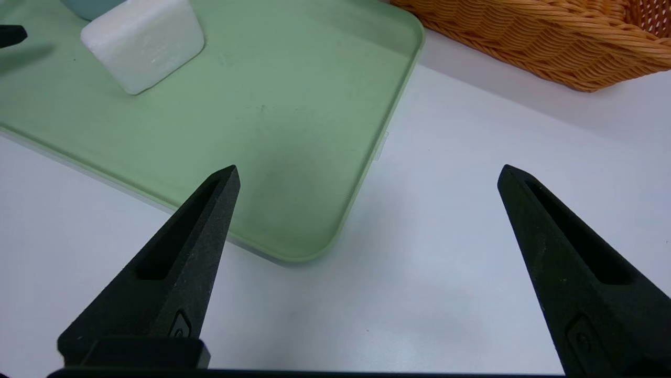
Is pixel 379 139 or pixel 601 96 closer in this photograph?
pixel 379 139

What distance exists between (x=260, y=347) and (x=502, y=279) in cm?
18.6

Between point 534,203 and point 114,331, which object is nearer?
point 114,331

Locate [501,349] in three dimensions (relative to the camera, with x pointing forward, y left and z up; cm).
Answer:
(24.1, -11.7, -11.3)

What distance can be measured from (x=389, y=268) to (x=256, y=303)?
0.102 metres

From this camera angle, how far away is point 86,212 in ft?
0.867

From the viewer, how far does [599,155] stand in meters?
0.300

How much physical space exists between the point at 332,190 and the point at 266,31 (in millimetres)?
178

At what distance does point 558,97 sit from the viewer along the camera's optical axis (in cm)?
32.1

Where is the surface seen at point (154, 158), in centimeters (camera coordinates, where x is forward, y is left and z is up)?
(28.0, 15.2, 2.7)

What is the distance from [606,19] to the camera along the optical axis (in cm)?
23.9

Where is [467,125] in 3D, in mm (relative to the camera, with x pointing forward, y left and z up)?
(305, -116, 60)

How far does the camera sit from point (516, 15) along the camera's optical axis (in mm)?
270

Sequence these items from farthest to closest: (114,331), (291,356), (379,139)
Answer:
(379,139) → (291,356) → (114,331)

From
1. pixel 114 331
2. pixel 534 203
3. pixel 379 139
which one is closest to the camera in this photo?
pixel 114 331

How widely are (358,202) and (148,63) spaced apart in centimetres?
21.0

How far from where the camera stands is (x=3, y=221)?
0.260 m

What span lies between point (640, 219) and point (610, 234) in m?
0.032

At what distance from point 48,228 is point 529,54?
1.408 feet

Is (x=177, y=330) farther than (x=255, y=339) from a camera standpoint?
No

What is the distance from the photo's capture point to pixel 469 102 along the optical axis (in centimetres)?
31.4

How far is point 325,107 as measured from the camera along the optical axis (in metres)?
0.303

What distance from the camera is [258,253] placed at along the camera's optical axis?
0.847 ft
